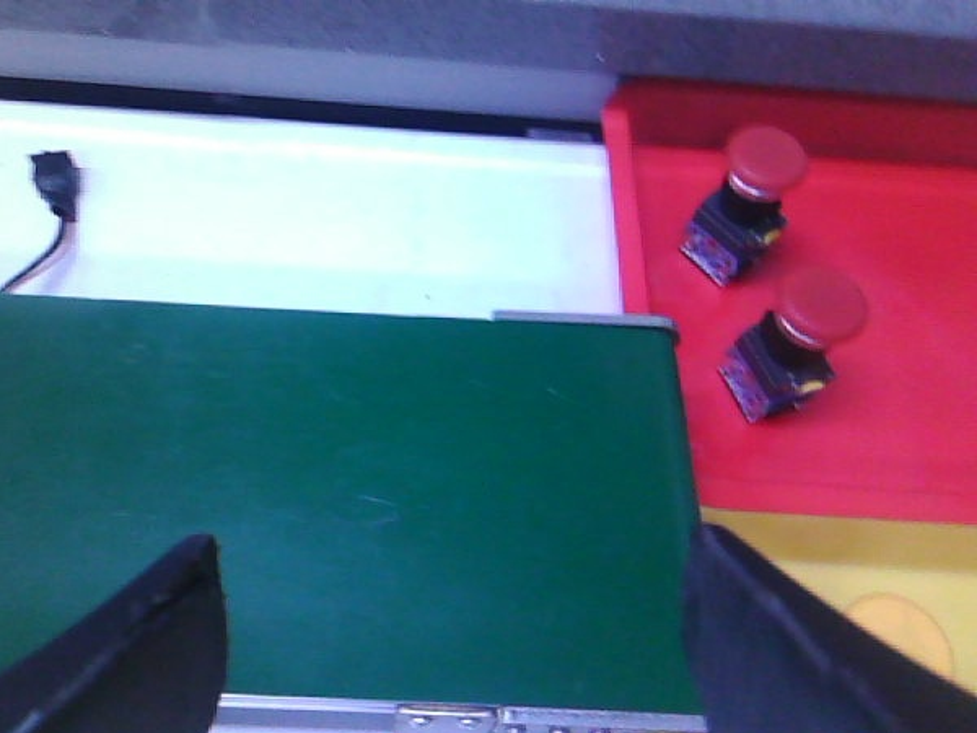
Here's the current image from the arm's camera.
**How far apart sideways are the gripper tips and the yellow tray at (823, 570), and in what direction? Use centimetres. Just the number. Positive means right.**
+16.0

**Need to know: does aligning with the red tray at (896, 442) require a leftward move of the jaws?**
No.

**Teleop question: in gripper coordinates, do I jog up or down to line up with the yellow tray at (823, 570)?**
down

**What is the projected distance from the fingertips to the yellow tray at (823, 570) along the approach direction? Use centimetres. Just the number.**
20.8

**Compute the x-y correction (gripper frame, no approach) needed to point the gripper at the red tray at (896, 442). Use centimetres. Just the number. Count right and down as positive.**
(+21.2, +10.0)

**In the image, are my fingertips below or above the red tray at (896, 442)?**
Below.

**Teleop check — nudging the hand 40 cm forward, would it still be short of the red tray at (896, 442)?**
No.

